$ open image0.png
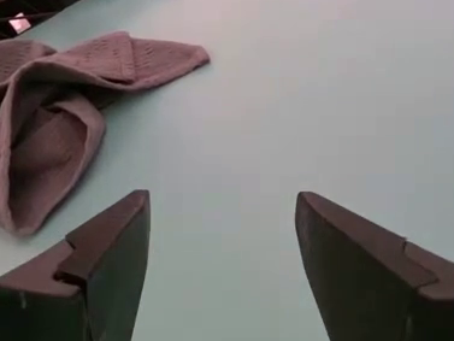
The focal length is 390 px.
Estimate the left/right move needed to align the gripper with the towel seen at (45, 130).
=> 14.4 centimetres to the left
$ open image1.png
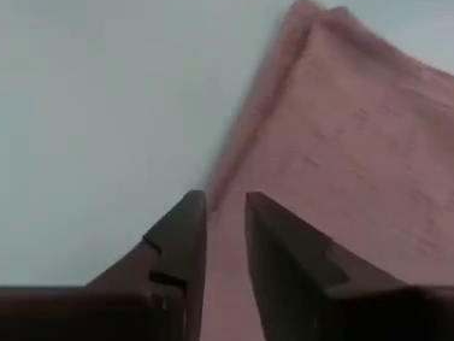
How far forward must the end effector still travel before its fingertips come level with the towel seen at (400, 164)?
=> 10.6 centimetres
